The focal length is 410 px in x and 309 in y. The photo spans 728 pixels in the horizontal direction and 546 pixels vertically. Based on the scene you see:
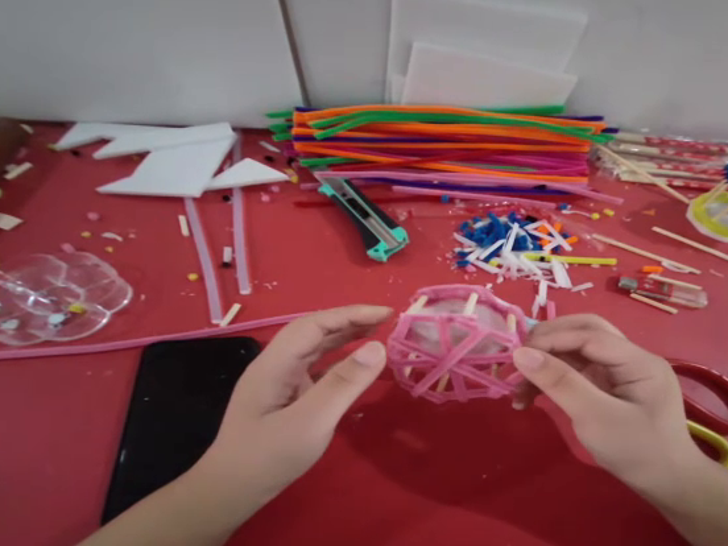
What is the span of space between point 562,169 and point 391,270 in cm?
24.8

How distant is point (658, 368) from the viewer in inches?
6.90

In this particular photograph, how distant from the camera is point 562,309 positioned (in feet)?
1.061

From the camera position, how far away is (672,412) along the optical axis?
170mm

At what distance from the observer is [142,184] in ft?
1.495

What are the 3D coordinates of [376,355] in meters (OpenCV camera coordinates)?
(0.006, 0.052, 0.195)

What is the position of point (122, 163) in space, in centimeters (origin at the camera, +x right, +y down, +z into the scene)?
(-22.4, -13.0, 49.0)

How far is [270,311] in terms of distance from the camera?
0.340 metres

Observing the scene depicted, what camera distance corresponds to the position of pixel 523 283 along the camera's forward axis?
1.139 ft

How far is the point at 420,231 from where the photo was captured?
402 mm

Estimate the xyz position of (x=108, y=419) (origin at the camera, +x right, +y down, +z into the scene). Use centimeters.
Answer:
(-16.7, 12.9, 28.5)

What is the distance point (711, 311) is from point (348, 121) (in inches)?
16.14

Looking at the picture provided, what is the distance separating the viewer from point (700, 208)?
0.398m

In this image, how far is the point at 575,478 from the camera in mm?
220
